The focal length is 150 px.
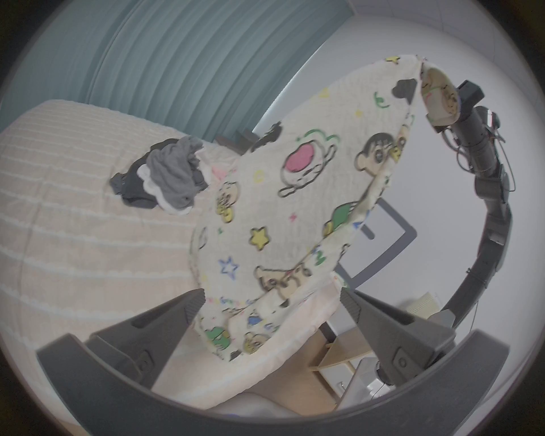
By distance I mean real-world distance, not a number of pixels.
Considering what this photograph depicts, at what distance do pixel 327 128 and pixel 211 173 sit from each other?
66.7cm

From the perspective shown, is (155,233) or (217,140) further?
(217,140)

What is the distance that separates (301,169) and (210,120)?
160.4cm

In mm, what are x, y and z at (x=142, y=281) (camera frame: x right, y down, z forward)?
(-254, 125, 215)

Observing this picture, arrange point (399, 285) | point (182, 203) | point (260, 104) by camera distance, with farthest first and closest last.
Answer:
point (260, 104), point (399, 285), point (182, 203)

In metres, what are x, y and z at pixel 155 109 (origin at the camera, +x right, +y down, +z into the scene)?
(-1.002, -0.936, 0.878)

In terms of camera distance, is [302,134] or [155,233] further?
[155,233]

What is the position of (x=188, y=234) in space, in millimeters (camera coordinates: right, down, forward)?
(-230, 48, 374)

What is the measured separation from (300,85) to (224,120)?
88.7cm

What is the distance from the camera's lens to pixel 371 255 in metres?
0.67

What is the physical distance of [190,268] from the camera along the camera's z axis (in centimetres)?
31.0

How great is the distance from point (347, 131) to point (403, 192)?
2.616 feet

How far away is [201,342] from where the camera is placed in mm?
202

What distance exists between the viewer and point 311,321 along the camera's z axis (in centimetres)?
39.3

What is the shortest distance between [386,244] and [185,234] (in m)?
0.87

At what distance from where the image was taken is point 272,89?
4.322ft

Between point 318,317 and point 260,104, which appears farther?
point 260,104

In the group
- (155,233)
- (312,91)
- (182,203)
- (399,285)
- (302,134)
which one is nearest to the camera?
(302,134)

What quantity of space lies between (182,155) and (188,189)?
5.26 inches

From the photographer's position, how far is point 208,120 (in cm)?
124.3

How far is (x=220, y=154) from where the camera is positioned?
95.9 cm

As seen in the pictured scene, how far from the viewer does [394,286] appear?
589mm

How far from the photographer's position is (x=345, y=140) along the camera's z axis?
102 mm
